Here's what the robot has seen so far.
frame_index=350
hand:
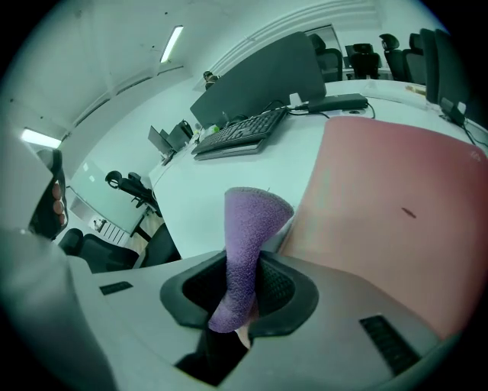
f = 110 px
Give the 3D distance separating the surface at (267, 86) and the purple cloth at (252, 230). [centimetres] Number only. 52.3
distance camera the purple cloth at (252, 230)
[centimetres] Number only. 8.3
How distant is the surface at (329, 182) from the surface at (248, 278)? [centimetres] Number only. 14.2
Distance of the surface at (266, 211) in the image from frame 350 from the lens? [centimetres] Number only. 9.0
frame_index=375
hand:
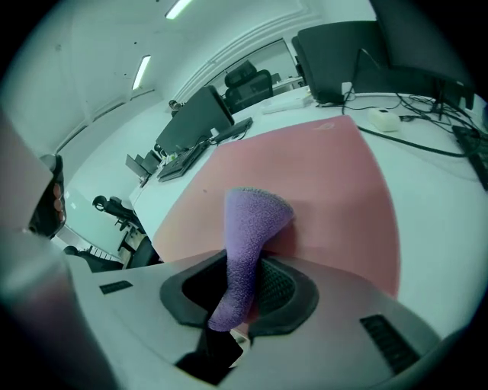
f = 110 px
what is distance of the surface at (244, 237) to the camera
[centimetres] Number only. 8.2
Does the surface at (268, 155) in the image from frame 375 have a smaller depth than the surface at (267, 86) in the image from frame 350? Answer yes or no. yes
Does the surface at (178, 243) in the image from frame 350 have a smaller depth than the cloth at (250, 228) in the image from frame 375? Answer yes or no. no
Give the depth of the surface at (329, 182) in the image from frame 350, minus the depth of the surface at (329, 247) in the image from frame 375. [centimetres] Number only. 4.1
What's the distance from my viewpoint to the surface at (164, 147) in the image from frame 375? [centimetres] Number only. 89.2
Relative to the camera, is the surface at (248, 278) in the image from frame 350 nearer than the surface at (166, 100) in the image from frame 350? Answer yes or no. yes
